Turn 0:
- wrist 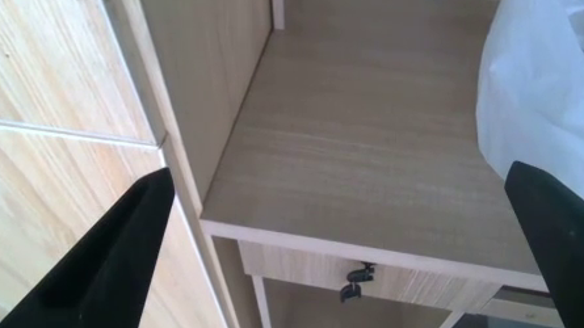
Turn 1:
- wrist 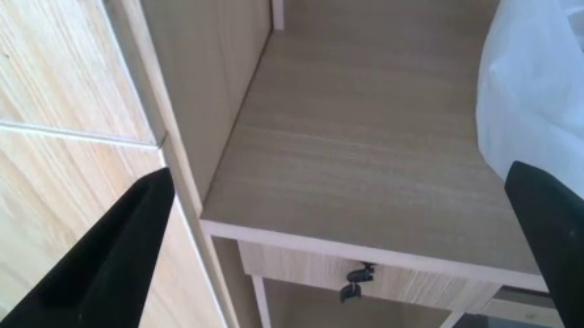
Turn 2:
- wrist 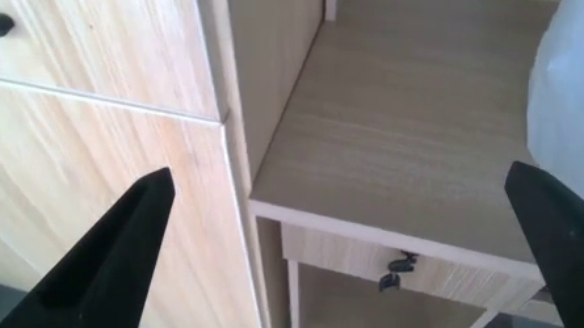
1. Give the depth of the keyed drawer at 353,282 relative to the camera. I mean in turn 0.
About 17.9 inches
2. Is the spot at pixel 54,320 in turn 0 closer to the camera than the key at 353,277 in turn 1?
Yes
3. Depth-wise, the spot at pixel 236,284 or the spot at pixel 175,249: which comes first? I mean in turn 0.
The spot at pixel 175,249
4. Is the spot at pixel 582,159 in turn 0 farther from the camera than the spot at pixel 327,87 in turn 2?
No
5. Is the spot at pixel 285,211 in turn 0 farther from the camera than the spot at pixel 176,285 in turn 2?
No
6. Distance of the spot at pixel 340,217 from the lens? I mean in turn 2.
About 17.0 inches
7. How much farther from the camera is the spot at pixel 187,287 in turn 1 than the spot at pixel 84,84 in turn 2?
7.6 inches
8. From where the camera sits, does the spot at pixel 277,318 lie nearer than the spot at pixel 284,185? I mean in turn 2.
No
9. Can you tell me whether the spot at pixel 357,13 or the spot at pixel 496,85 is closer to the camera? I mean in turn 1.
The spot at pixel 496,85
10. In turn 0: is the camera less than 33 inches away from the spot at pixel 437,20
Yes
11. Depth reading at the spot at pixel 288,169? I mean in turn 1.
About 18.5 inches
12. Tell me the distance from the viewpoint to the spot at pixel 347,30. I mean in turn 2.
About 24.5 inches
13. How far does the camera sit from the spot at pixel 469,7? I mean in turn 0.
About 26.2 inches
